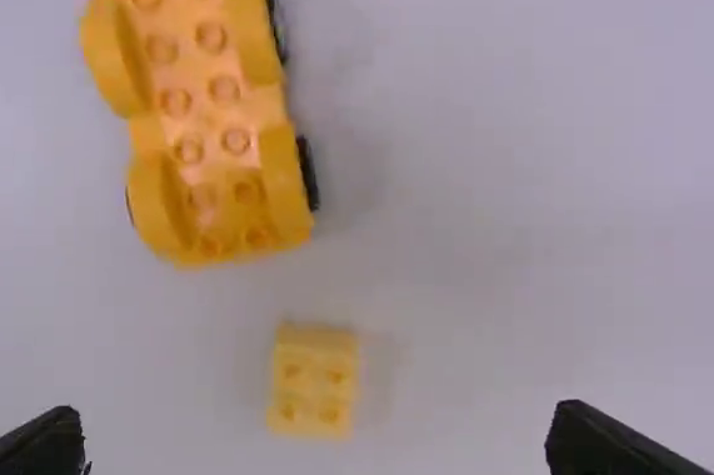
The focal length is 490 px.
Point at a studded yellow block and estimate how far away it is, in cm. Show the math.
Pixel: (314, 381)
Opposite edges: (308, 437), (320, 324)
Apparent size = sqrt((320 - 308)^2 + (437 - 324)^2) = 114 px
True size ≈ 4.3 cm
Depth = focal length * true size / apparent size = 490 * 4.3 / 114 = 18.5 cm
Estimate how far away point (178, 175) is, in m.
0.157
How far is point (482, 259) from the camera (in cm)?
18.7
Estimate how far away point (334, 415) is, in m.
0.187
